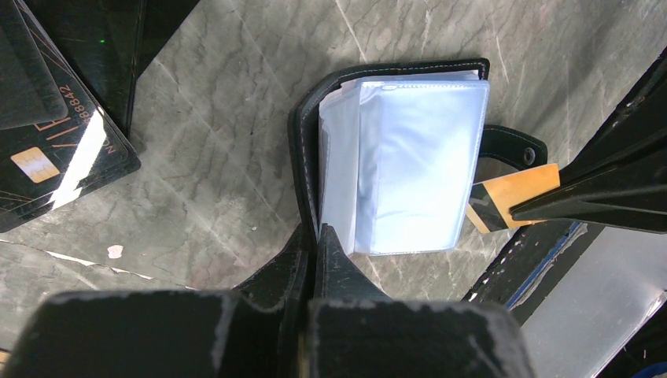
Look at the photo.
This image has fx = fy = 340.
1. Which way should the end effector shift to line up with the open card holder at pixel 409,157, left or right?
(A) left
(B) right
B
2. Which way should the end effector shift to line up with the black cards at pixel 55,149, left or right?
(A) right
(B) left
B
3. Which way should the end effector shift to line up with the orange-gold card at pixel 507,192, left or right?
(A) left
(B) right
B
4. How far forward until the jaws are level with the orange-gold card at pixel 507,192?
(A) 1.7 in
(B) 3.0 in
A
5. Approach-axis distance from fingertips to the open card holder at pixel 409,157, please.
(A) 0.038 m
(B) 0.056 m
A
